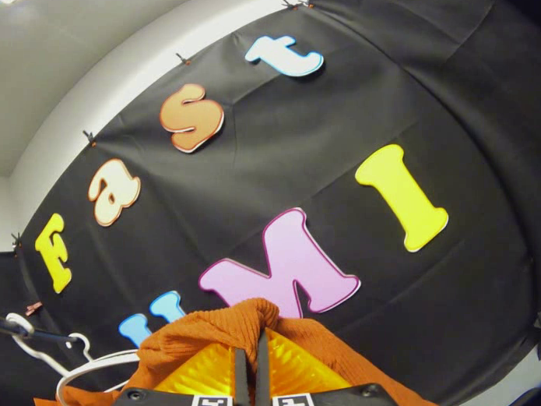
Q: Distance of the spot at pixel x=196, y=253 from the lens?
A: Its depth is about 62.8 centimeters.
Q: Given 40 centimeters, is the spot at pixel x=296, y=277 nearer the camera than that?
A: Nope
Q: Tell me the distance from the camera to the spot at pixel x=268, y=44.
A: Depth: 78.0 centimeters.
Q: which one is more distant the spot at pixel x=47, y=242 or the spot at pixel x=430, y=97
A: The spot at pixel x=47, y=242, by depth.
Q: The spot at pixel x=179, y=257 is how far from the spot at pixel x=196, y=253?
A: That's roughly 5.8 centimeters.
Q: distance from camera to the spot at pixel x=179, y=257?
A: Maybe 63.8 centimeters.
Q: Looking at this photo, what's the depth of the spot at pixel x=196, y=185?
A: About 66.8 centimeters from the camera.
